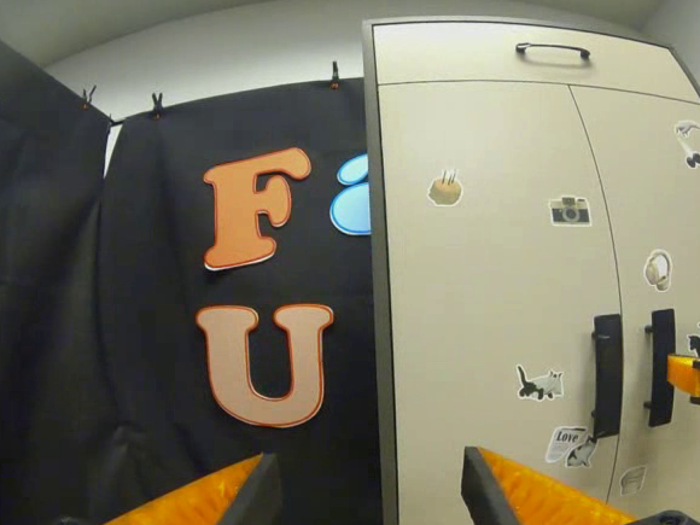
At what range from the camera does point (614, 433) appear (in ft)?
0.953

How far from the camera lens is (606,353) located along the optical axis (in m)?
0.313

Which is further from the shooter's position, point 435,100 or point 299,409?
point 299,409

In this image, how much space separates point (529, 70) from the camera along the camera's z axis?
43.0cm

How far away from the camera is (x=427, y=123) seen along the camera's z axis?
430mm

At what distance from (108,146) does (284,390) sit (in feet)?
3.129

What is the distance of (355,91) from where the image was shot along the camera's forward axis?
1.004 m

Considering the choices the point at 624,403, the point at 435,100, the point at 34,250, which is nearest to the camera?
the point at 624,403

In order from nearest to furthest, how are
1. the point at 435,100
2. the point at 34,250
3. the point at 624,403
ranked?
the point at 624,403 < the point at 435,100 < the point at 34,250

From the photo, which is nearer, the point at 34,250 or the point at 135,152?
the point at 34,250

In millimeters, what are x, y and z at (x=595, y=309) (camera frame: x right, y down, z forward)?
(264, 55, 352)

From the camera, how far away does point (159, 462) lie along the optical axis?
762 millimetres

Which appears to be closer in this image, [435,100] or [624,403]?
[624,403]

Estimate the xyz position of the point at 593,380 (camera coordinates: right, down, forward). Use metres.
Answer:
(0.260, 0.142, 0.336)

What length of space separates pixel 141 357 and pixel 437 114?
2.853 feet

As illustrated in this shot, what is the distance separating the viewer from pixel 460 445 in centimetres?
35.1

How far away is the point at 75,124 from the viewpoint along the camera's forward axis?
0.798 metres

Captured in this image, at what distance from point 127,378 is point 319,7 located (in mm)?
1806

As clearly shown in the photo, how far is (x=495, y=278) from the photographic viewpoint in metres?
0.381

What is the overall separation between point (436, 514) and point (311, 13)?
1.947 m

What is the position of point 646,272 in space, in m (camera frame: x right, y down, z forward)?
(0.330, 0.008, 0.339)

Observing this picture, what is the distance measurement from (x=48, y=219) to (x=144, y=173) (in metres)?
0.322

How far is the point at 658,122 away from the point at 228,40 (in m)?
1.684
